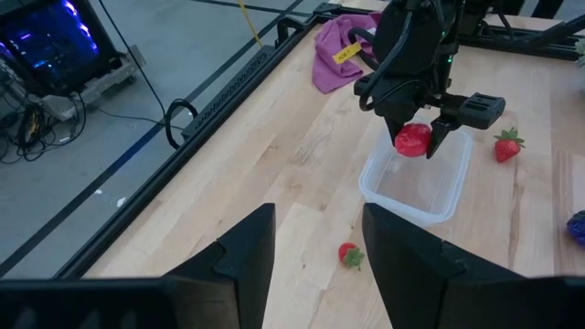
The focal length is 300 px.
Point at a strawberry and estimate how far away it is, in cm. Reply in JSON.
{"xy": [508, 145], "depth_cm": 43.8}
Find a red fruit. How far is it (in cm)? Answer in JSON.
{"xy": [413, 137], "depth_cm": 38.8}
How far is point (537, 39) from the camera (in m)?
0.596
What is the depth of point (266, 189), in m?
0.457
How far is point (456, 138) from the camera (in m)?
0.436
